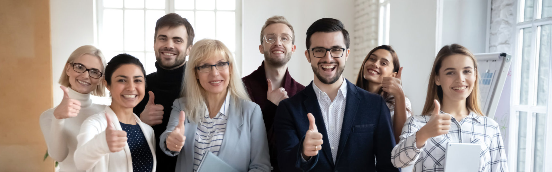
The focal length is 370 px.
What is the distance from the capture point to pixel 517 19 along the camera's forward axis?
11.3ft

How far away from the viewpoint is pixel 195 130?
1.94 metres

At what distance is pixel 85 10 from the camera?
514 cm

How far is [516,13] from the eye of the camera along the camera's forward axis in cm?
345

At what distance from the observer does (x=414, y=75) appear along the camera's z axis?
413 centimetres

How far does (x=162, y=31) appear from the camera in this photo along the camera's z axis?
2.43m

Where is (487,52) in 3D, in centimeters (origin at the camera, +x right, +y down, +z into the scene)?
(219, -35, 378)

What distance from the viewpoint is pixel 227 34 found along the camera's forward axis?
220 inches

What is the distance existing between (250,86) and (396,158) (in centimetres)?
123

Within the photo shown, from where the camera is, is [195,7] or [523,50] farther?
[195,7]

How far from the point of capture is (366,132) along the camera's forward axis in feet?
5.53

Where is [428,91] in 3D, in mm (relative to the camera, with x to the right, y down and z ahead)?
(853, 28, 2047)

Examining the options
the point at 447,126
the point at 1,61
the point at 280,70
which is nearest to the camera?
the point at 447,126

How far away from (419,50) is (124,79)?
3221 mm

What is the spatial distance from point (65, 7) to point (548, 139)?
584 cm

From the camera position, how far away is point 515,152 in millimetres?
3551

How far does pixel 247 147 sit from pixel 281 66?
817 millimetres

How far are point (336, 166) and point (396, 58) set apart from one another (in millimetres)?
1106

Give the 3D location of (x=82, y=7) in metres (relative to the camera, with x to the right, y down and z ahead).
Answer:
(-2.71, -1.11, 5.13)

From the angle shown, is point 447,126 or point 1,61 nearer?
point 447,126

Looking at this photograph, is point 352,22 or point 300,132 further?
point 352,22

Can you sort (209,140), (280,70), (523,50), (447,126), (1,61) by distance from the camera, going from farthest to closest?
(1,61) > (523,50) > (280,70) > (209,140) > (447,126)

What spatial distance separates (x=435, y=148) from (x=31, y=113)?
17.0 ft
